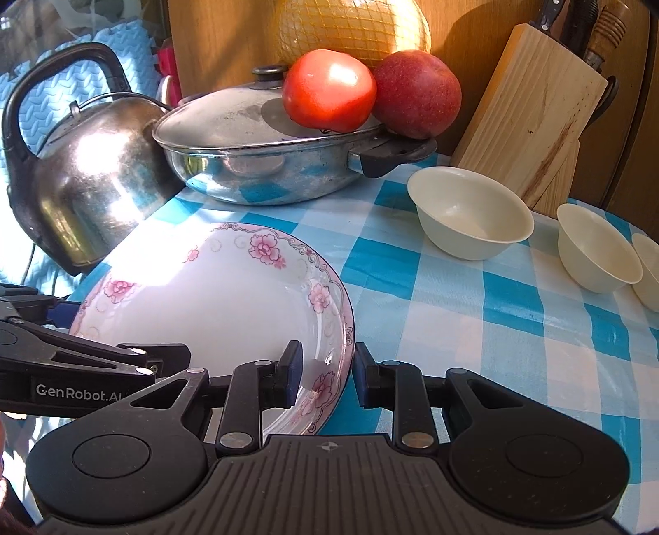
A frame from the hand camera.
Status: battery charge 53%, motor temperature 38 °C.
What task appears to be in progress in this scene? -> A gripper appears to be handling a floral-patterned plate, either picking it up or setting it down.
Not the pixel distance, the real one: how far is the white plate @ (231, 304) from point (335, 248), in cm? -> Approx. 10.6 centimeters
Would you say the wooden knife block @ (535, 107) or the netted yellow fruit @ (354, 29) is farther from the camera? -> The wooden knife block
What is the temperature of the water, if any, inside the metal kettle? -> The photo does not show whether the kettle contains water or how warm it might be, so I cannot tell.
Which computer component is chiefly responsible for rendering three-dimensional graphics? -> The graphics processing unit (GPU).
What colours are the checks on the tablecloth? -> Blue and white.
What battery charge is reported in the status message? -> 53%.
